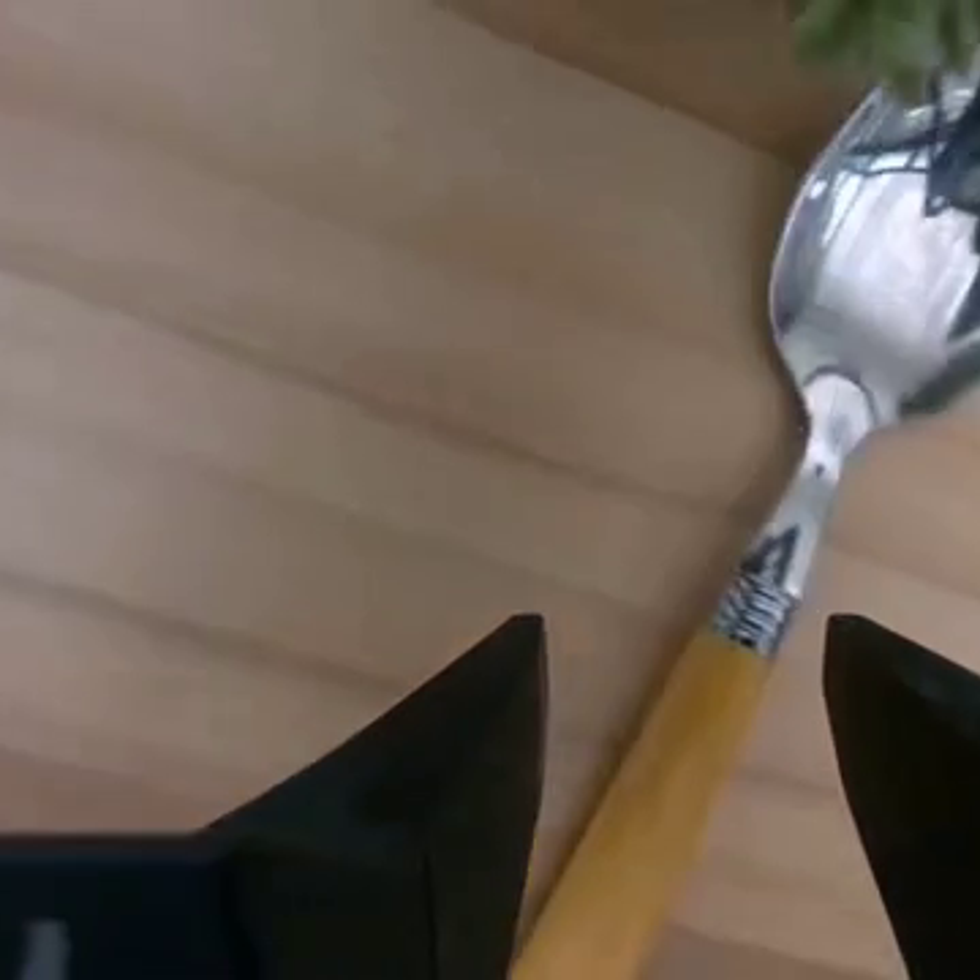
Where in the image do you see the spoon, and how far from the camera (in cm)? -> x=913, y=268, 13 cm
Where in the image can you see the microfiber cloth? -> Not in frame
